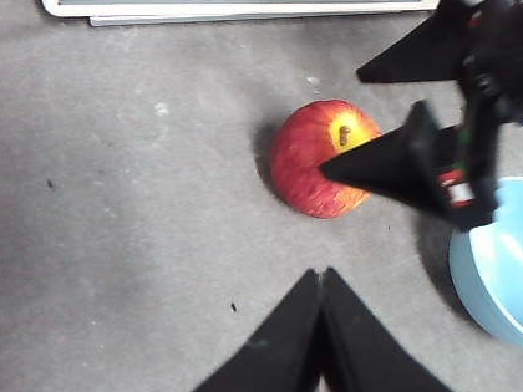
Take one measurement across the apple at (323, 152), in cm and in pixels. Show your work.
Real size ≈ 7.6 cm
Opposite edges: (311, 216), (333, 99)
Apparent size = √((333 − 311)² + (216 − 99)²) = 119 px
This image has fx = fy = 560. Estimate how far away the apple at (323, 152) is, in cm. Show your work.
Distance from the camera = focal length × real size ÷ apparent size = 560 × 7.6 ÷ 119 = 35.8 cm
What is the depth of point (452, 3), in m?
0.296
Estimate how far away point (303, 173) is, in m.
0.345
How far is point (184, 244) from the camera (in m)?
0.336
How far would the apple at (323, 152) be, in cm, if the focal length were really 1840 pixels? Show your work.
Distance from the camera = focal length × real size ÷ apparent size = 1840 × 7.6 ÷ 119 = 117.5 cm
